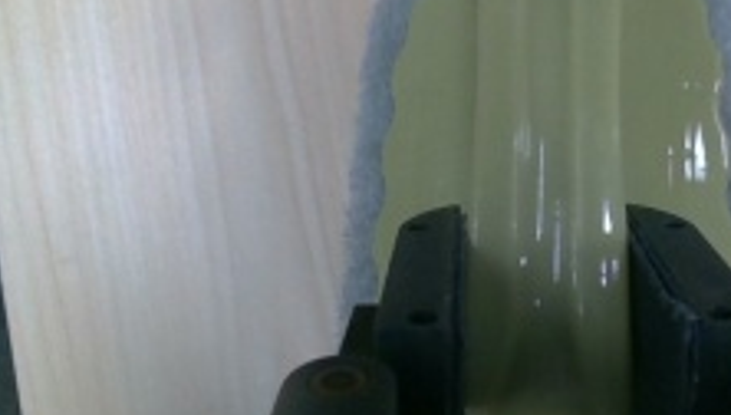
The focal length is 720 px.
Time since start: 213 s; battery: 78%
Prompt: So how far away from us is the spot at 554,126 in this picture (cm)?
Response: about 9.0 cm

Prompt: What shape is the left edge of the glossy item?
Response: Its left edge is gently wavy.

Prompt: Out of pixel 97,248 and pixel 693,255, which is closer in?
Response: pixel 693,255

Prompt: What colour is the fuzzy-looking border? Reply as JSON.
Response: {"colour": "blue-grey"}

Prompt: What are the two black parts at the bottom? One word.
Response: Gripper

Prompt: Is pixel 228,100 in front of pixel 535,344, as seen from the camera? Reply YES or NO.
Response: NO

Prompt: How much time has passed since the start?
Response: 213 s

